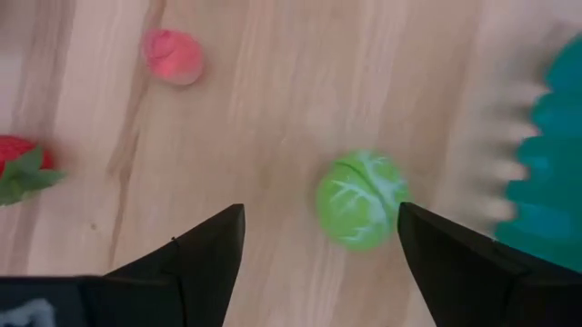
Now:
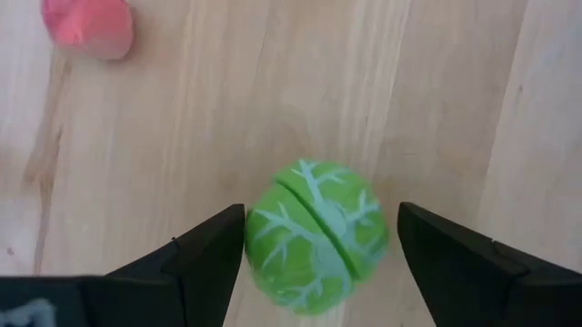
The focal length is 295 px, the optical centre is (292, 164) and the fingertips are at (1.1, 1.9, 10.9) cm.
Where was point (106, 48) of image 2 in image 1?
[185, 77]
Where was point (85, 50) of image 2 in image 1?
[171, 80]
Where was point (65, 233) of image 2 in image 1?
[137, 213]
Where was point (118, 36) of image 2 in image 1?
[195, 70]
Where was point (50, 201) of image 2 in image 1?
[127, 188]
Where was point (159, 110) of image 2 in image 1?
[216, 122]
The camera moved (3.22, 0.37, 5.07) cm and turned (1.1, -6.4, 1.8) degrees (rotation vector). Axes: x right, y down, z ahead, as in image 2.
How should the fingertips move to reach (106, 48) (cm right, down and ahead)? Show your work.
Match in image 1: (185, 77)
Lens distortion: small
Without the rotation = (185, 77) rotated by (-1.1, 6.4, -1.8) degrees = (219, 89)
Shift in x = 219 - 106 = 113 px
Pixels from centre = 219 - 292 = -73 px
Depth = (focal length * move right - pixels from centre * move ahead) / shift = (295 * 3.22 - (-73) * 5.07) / 113 = (949.9 - (-370.11)) / 113 = 1320.01 / 113 = 11.7 cm
Right of the camera: about -7.5 cm
Down from the camera: about -4.7 cm
From the fingertips = (right, down, depth) - fingertips = (-7.5, -4.7, 11.7) - (1.1, 1.9, 10.9) = (-8.6, -6.6, 0.8) cm
Between the fingers? no
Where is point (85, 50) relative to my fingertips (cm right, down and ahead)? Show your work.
Match in image 1: (171, 80)
Lens distortion: small
Without the rotation = (171, 80) rotated by (-1.1, 6.4, -1.8) degrees = (206, 92)
Shift in x = 206 - 85 = 121 px
Pixels from centre = 206 - 292 = -86 px
Depth = (focal length * move right - pixels from centre * move ahead) / shift = (295 * 3.22 - (-86) * 5.07) / 121 = (949.9 - (-436.02)) / 121 = 1385.92 / 121 = 11.5 cm
Right of the camera = (x - centre x) * depth / focal length = (85 - 292) * 11.5 / 295 = -8.1 cm
Down from the camera = (y - centre y) * depth / focal length = (50 - 164) * 11.5 / 295 = -4.4 cm
From the fingertips = (right, down, depth) - fingertips = (-8.1, -4.4, 11.5) - (1.1, 1.9, 10.9) = (-9.2, -6.3, 0.6) cm
Between the fingers? no
